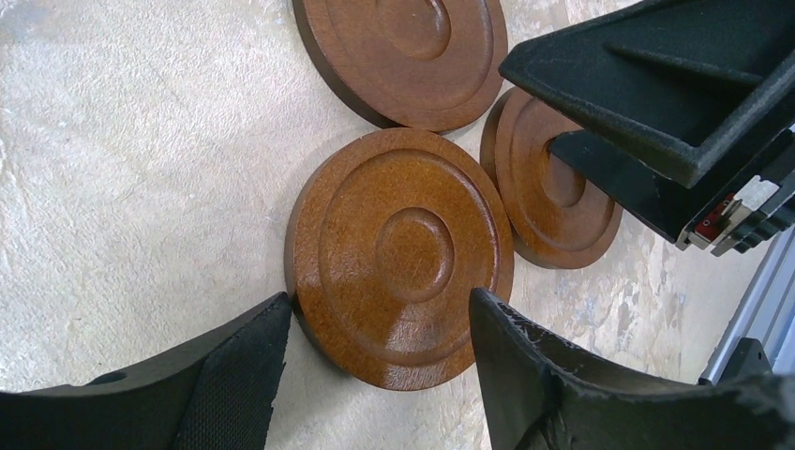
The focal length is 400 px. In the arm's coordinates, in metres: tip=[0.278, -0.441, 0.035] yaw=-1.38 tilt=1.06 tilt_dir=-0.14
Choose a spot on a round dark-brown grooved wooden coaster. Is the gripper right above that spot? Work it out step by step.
Round dark-brown grooved wooden coaster: pixel (398, 230)
Going straight down, the gripper lands at: (367, 296)
Gap right in the image ~ 0.015 m
Gap up in the image ~ 0.028 m
Image right, in the arm's axes = (cos(yaw), sin(yaw)) = (cos(-1.38), sin(-1.38)) = (0.190, -0.982)
Image up, in the arm's axes = (-sin(yaw), cos(yaw)) = (0.982, 0.190)
Move = gap right * image right + gap up * image up = 0.015 * (0.190, -0.982) + 0.028 * (0.982, 0.190) = (0.030, -0.009) m
Goal = tip + move = (0.278, -0.441) + (0.030, -0.009) = (0.308, -0.450) m
Distance to move = sqrt(0.030**2 + (-0.009)**2) = 0.031 m
Lined up (within 0.02 m)? 0.031 >= 0.02, so no
